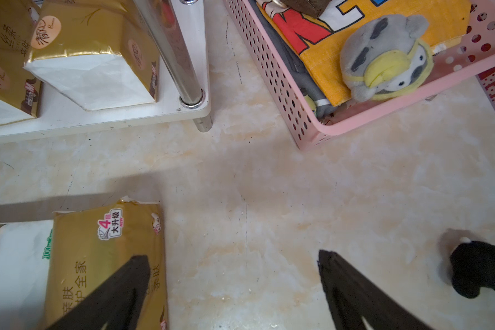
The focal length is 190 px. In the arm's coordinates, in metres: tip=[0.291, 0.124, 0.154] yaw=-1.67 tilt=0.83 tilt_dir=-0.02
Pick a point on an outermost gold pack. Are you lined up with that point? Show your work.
Outermost gold pack: at (99, 236)
Where the gripper would land, going straight down: (242, 251)
Offset right in the picture ≈ -0.128 m
Offset up in the picture ≈ 0.013 m
Picture right, in the arm's axes = (cos(yaw), sin(yaw)) = (cos(-1.67), sin(-1.67)) = (-0.099, -0.995)
Picture up, in the arm's axes = (-sin(yaw), cos(yaw)) = (0.995, -0.099)
Move = offset right × picture right + offset up × picture up = -0.128 × (-0.099, -0.995) + 0.013 × (0.995, -0.099) = (0.026, 0.126) m
Target = tip + move = (0.291, 0.124) + (0.026, 0.126) = (0.317, 0.250) m
Length of the move = √(0.026² + 0.126²) = 0.129 m
Lined up (within 0.02 m)? 0.129 ≥ 0.02, so no
